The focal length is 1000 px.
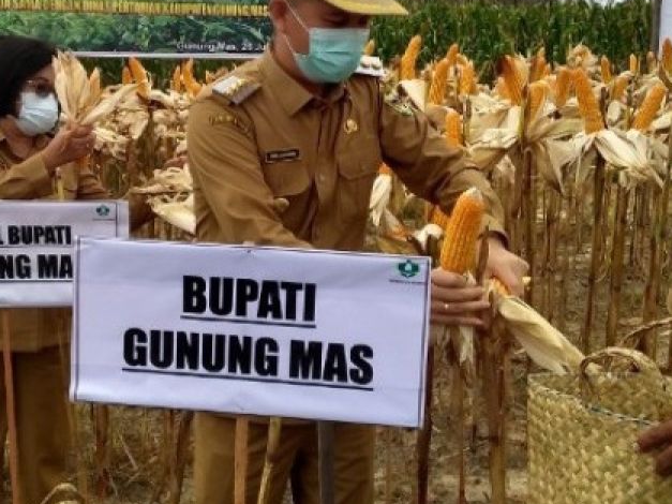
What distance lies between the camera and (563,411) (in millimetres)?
2037

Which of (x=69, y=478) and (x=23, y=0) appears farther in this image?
(x=23, y=0)

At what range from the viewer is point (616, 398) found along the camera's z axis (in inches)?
91.1

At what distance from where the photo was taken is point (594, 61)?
402 inches

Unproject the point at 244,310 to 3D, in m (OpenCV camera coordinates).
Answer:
(-0.19, 0.12, 2.13)

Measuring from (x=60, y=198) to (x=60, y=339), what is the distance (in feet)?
1.71

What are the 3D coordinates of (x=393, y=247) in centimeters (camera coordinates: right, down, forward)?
(17, -2, 291)

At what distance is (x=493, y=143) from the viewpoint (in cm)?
443

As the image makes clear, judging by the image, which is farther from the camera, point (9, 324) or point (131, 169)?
point (131, 169)

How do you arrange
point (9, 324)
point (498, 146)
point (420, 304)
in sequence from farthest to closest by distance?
point (498, 146) → point (9, 324) → point (420, 304)

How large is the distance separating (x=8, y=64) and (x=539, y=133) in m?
2.27

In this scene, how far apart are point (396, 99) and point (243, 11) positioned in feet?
30.6

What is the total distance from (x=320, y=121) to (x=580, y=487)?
1298mm

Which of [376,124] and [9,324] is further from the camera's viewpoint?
[9,324]

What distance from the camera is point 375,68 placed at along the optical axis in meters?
3.12

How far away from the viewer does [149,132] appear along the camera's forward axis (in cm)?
644

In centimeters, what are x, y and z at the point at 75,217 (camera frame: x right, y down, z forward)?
(-87, -12, 336)

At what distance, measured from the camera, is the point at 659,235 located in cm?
514

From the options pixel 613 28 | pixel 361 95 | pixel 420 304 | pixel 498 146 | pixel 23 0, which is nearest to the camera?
pixel 420 304

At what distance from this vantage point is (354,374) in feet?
6.93

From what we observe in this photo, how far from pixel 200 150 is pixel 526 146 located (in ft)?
7.26

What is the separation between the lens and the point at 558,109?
5.07 meters

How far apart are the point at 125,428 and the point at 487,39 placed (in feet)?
47.2
